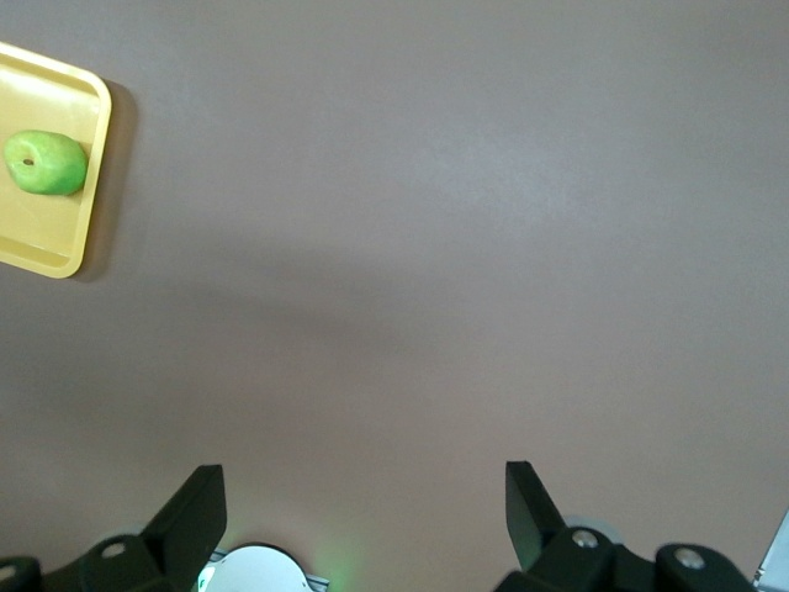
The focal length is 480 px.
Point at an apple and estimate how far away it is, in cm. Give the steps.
Location: (46, 164)
Edges: (40, 193), (49, 132)
Size in the image = √((49 - 40)² + (193 - 132)²) = 62 px
True size ≈ 7.3 cm
Depth = focal length × true size / size in the image = 480 × 7.3 / 62 = 56.5 cm
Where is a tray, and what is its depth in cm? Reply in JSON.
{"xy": [49, 253], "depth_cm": 63.9}
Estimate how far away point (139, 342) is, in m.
0.66
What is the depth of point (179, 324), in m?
0.66
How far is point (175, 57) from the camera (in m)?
0.59
